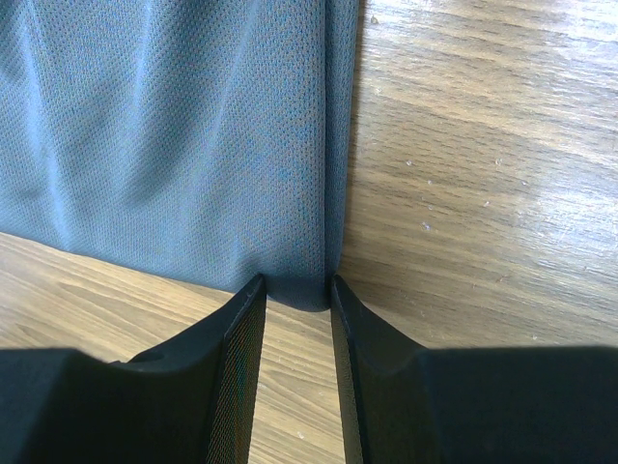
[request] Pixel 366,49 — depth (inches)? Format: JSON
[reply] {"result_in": 4.3}
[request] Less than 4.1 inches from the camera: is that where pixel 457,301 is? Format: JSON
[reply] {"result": false}
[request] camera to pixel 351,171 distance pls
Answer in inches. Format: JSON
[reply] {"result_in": 5.0}
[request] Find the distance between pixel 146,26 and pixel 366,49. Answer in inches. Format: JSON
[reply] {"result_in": 3.0}
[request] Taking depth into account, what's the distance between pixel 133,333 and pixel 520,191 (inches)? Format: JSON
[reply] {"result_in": 8.6}
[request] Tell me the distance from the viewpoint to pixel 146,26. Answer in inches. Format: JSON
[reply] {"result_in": 5.0}
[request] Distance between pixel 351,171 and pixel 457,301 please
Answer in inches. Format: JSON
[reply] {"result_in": 2.4}
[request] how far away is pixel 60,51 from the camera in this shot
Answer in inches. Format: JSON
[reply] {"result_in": 5.7}
